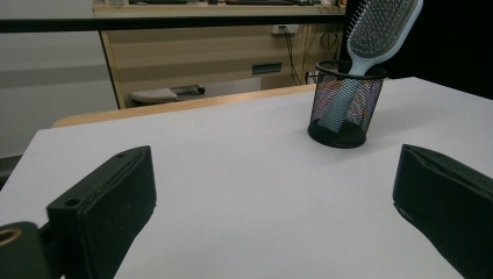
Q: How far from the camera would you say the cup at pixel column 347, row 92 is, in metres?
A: Roughly 0.31 m from the viewpoint.
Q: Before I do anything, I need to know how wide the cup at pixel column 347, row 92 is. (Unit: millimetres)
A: Around 76 mm, I'd say.
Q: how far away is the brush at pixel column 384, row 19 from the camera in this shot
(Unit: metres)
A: 0.29 m, roughly.
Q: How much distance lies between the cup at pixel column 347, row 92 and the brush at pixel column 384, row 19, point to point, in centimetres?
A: Around 9 cm, point to point.
